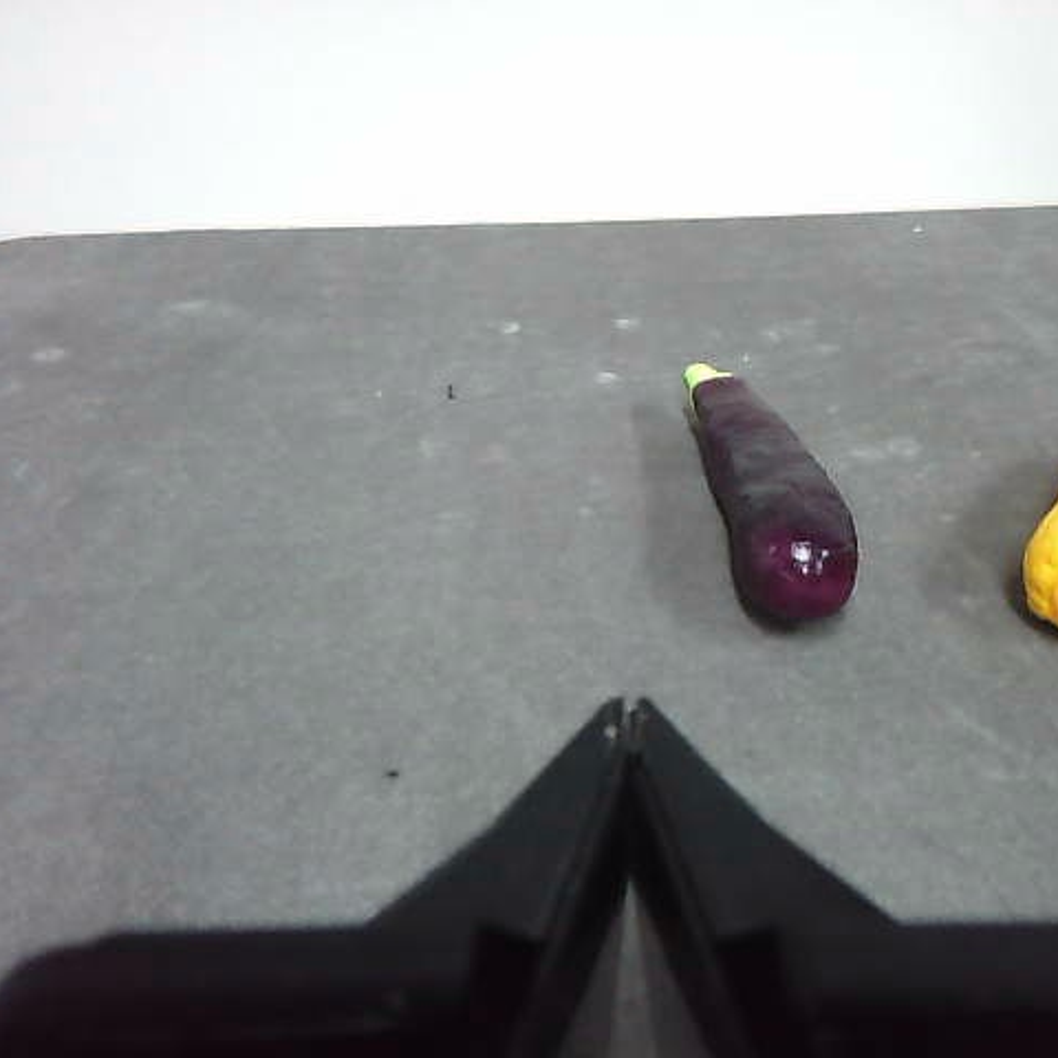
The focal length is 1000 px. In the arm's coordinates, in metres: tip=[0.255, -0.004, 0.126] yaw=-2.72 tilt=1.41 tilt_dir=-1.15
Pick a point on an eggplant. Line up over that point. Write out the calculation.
Eggplant: pixel (774, 492)
Where the gripper would land: below the image
Error right in the image ≈ 0.049 m
Error up in the image ≈ 0.193 m
Image right, in the arm's axes = (cos(yaw), sin(yaw)) = (cos(-2.72), sin(-2.72)) = (-0.912, -0.409)
Image up, in the arm's axes = (-sin(yaw), cos(yaw)) = (0.409, -0.912)
Move = error right * image right + error up * image up = 0.049 * (-0.912, -0.409) + 0.193 * (0.409, -0.912) = (0.034, -0.196) m
New position = tip + move = (0.255, -0.004) + (0.034, -0.196) = (0.289, -0.200) m
Distance to move = sqrt(0.034^2 + (-0.196)^2) = 0.199 m
Lined up to begin with (within 0.02 m)? 0.199 >= 0.02, so no
